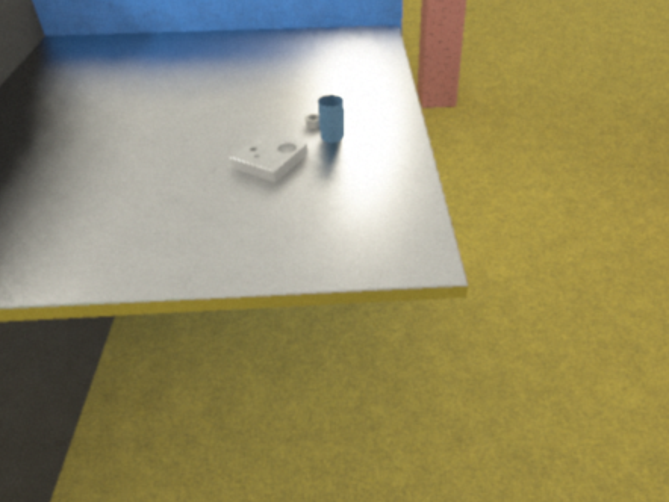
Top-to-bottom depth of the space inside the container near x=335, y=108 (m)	0.076 meters
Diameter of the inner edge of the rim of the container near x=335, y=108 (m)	0.050 meters
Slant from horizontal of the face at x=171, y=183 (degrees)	0 degrees
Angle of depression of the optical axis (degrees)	42 degrees
